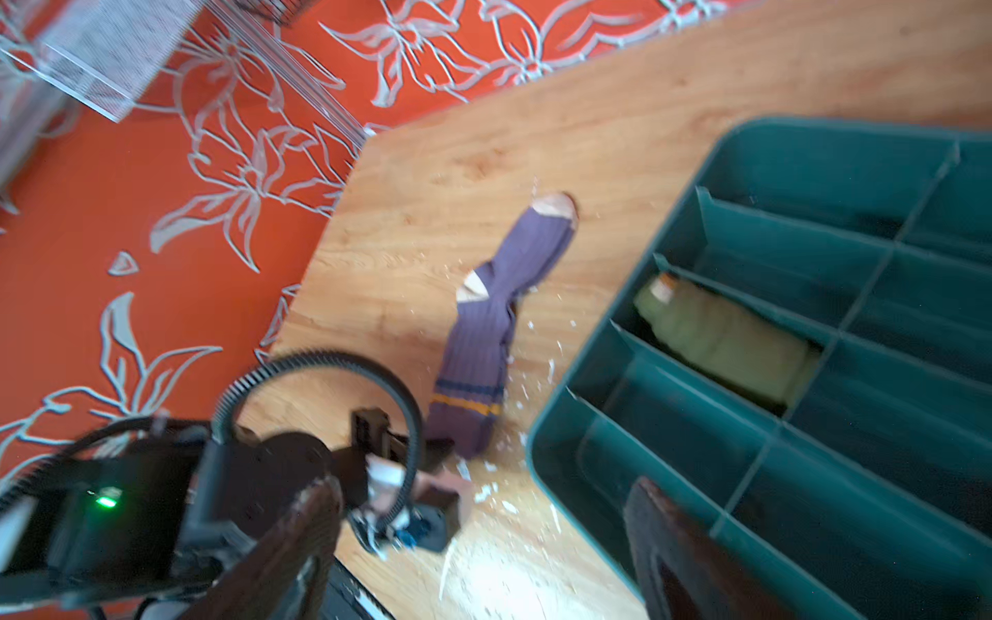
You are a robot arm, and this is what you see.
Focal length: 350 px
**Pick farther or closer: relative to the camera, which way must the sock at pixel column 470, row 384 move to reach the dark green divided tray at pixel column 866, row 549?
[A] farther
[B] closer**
[B]

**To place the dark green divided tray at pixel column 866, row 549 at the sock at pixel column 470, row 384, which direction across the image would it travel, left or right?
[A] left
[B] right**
[A]

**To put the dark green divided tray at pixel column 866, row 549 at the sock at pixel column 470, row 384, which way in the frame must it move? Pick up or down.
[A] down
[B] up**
[B]

